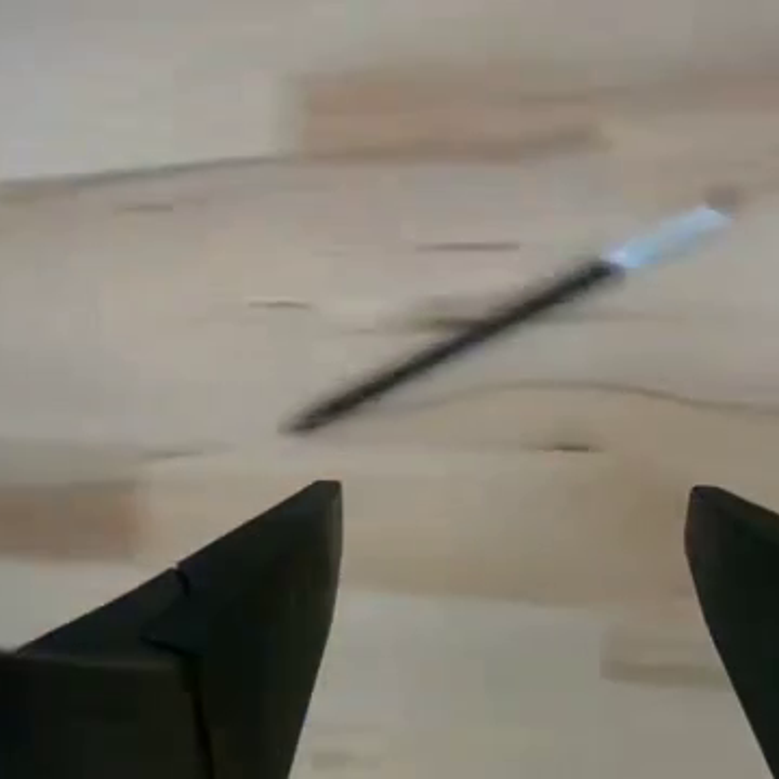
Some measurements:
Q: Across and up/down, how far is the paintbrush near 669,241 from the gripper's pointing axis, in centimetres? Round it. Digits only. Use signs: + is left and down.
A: (-5, -3)
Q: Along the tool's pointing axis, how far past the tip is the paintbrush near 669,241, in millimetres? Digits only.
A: 96
